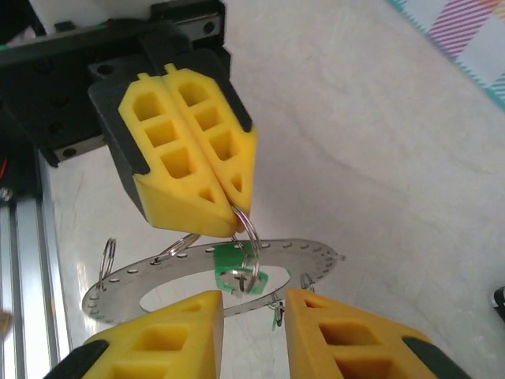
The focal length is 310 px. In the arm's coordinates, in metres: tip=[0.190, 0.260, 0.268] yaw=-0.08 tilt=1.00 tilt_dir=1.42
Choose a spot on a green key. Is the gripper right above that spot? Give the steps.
Green key: pixel (230, 261)
Spot straight below the gripper: (225, 356)
Gap right in the picture ≈ -0.007 m
Gap up in the picture ≈ 0.021 m
Picture right, in the arm's axes = (cos(yaw), sin(yaw)) = (cos(-0.08), sin(-0.08)) = (0.997, -0.080)
Picture up, in the arm's axes = (-sin(yaw), cos(yaw)) = (0.080, 0.997)
Move = gap right * picture right + gap up * picture up = -0.007 * (0.997, -0.080) + 0.021 * (0.080, 0.997) = (-0.005, 0.021) m
Goal = tip + move = (0.190, 0.260) + (-0.005, 0.021) = (0.185, 0.281) m
Distance to move = sqrt((-0.005)^2 + 0.021^2) = 0.022 m
Lined up (within 0.02 m)? 0.022 >= 0.02, so no
